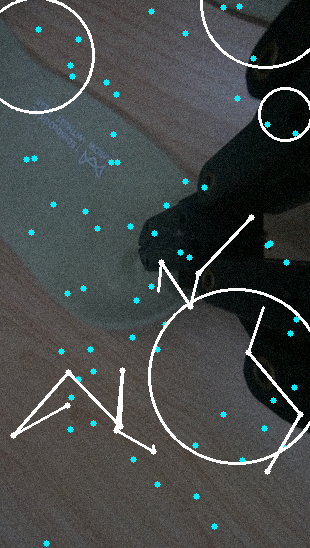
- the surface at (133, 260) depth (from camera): 105 mm
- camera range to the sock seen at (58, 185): 117 mm
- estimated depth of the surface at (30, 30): 135 mm
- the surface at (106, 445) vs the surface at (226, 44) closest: The surface at (226, 44)
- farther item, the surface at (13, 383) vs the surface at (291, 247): The surface at (13, 383)
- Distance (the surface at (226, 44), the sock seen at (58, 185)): 82 mm
